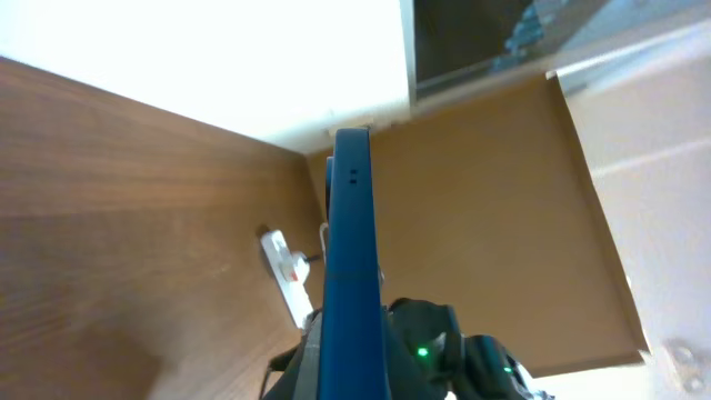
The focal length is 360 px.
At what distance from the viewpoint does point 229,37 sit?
1.320ft

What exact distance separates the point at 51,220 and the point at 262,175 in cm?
49.4

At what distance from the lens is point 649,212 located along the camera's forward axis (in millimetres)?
2258

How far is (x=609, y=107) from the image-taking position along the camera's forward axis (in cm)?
218.1

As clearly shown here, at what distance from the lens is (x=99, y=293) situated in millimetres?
343

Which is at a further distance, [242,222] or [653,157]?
[653,157]

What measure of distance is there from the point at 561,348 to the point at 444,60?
2.871 feet

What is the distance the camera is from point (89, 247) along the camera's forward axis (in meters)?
0.348

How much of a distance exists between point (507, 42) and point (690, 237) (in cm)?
230.6

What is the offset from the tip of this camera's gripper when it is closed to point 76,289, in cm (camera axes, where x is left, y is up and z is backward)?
(25.3, -4.7, -22.8)

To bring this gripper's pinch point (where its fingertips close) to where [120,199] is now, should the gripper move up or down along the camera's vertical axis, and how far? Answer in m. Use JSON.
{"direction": "up", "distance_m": 0.035}

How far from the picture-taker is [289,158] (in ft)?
3.352

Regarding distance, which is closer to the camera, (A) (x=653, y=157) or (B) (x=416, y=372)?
(B) (x=416, y=372)

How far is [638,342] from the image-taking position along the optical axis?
3.271 ft

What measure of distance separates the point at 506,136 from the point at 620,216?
5.859 feet

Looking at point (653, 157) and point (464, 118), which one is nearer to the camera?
point (464, 118)

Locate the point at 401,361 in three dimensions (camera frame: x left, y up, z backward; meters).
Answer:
(-0.008, -0.030, -0.066)

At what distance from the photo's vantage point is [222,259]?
56.1 centimetres

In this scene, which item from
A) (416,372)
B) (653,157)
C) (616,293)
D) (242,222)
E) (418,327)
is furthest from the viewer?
(653,157)

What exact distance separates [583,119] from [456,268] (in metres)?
1.730

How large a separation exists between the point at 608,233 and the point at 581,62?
0.515m

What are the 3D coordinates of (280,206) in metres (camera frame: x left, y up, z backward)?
(0.179, -0.013, -0.852)

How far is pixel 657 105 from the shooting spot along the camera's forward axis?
84.06 inches

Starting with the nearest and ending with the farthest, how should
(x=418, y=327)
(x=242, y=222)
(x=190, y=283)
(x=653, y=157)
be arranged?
(x=418, y=327), (x=190, y=283), (x=242, y=222), (x=653, y=157)

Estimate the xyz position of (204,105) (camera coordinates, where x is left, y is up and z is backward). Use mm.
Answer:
(236, 149, -560)

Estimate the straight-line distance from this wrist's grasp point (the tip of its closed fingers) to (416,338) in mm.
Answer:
281

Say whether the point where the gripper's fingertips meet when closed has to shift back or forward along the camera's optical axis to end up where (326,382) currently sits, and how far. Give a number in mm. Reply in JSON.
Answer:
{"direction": "back", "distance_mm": 27}
